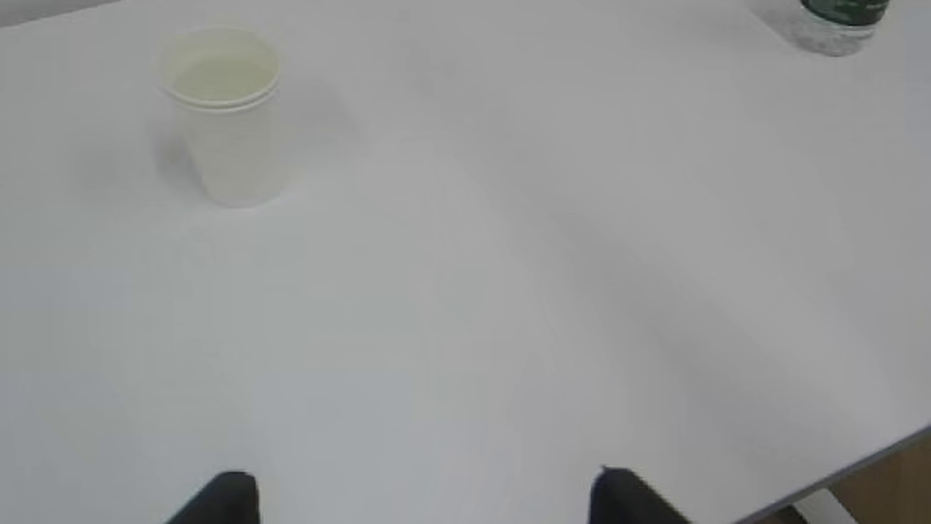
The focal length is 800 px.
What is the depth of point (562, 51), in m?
0.609
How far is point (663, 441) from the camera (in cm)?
39.5
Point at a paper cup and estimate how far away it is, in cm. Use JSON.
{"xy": [220, 74], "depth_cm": 47.0}
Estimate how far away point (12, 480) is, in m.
0.384
